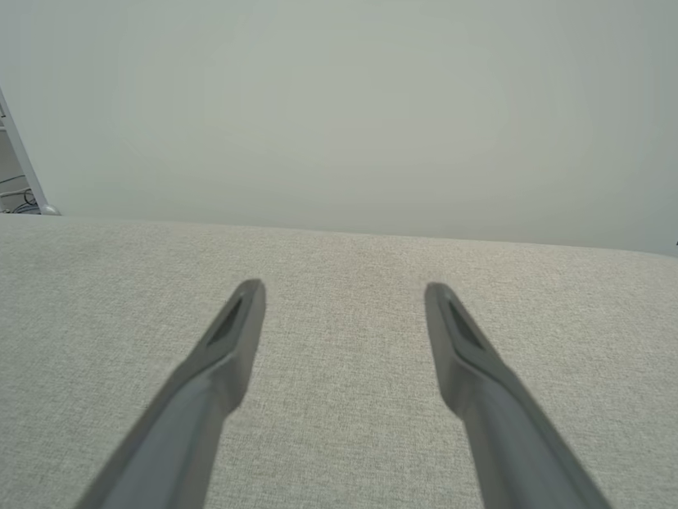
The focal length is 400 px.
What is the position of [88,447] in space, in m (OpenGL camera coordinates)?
(-0.144, -0.112, -0.225)

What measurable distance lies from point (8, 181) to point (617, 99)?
198.2 cm

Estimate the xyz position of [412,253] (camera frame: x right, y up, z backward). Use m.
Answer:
(0.076, 0.000, -0.419)

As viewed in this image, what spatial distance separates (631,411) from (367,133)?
18.64 inches

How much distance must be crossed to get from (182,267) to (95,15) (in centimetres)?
47.0

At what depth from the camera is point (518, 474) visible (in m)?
0.061

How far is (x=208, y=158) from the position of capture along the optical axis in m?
0.675

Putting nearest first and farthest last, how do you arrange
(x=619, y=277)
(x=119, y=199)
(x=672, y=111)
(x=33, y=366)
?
1. (x=33, y=366)
2. (x=619, y=277)
3. (x=672, y=111)
4. (x=119, y=199)

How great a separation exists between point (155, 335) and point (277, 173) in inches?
16.48

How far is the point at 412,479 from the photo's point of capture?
0.701 ft

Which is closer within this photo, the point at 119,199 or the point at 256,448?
the point at 256,448

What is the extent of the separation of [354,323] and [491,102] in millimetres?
405

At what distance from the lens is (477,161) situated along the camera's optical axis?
0.599 m

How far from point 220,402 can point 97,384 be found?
23.7 centimetres

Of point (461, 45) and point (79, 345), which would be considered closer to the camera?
point (79, 345)

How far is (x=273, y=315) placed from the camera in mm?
321

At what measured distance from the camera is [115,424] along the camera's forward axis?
23.8cm

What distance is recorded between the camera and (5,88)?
67.2cm

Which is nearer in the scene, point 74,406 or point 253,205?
point 74,406

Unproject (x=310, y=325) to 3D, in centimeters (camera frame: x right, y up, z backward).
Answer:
(-2.2, -5.5, -31.1)

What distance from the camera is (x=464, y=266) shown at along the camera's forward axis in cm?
39.7

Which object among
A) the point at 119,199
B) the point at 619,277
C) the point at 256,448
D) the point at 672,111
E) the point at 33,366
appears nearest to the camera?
the point at 256,448

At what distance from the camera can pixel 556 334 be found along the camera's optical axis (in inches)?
12.23
